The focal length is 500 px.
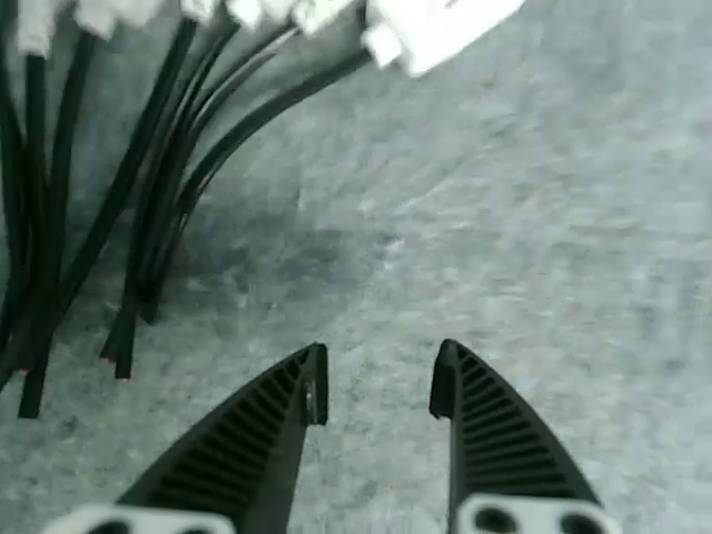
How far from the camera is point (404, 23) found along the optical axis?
0.151m

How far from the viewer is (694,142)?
17.1 centimetres

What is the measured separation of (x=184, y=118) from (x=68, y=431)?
11.4 centimetres

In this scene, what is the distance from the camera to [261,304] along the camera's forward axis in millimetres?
171

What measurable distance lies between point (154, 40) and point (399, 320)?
0.420ft

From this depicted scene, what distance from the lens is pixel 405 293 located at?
0.170 metres

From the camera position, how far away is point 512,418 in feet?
0.324

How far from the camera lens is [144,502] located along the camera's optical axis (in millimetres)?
78

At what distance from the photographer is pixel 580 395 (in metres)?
0.169

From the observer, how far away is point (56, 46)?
0.569ft

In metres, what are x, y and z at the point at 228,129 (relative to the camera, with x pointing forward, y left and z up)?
(0.172, 0.048, 0.048)

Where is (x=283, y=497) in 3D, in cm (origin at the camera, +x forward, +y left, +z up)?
(9.7, 1.7, -4.4)

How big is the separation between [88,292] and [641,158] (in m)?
0.193

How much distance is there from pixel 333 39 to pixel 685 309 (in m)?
0.151

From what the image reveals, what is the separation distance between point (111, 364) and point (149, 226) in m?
0.049

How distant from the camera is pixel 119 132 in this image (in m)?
0.173

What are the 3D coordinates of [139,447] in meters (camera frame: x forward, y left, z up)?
(0.172, 0.078, -0.061)

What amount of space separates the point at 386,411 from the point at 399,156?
0.087m
